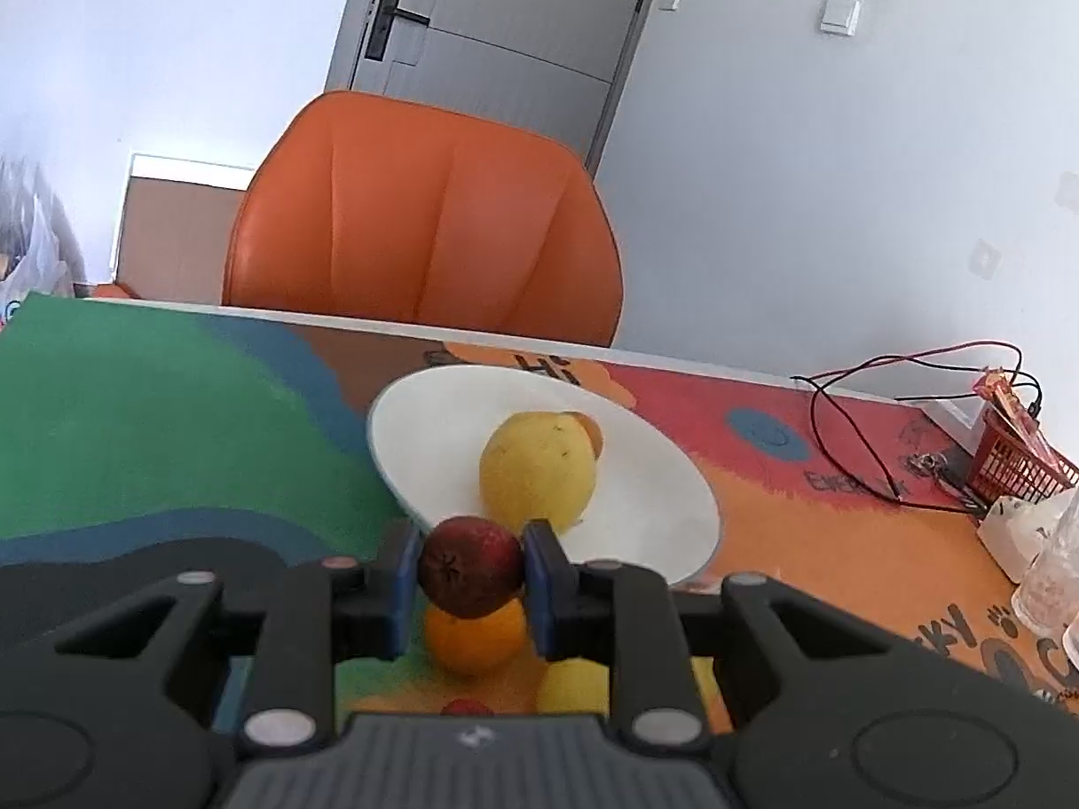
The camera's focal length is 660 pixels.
[INFO] the small red fruit at column 469, row 565 width across: 2.1 cm
[INFO] estimated depth of the white plate: 37.1 cm
[INFO] the small red fruit at column 469, row 565 range from camera: 12.9 cm
[INFO] the yellow pear-shaped fruit at column 538, row 461 to the white plate at column 651, row 514 dist: 10.0 cm
